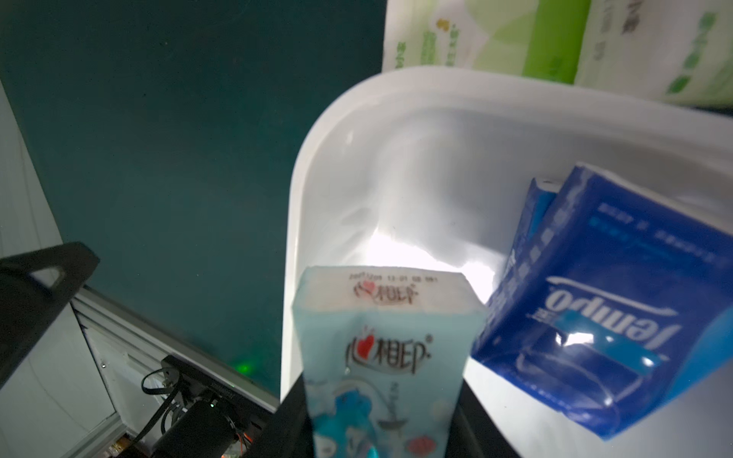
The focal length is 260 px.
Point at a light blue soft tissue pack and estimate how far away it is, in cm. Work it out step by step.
Location: (388, 325)
Edges: (303, 362), (465, 362)
Apparent size = 465 − 303 = 162 px
True size ≈ 3.7 cm
Depth = focal length × true size ÷ apparent size = 260 × 3.7 ÷ 162 = 5.9 cm
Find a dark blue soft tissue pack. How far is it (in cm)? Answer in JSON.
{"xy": [609, 325], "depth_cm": 8.0}
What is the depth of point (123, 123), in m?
0.222
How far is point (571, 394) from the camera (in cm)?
8.9
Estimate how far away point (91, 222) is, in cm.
29.9
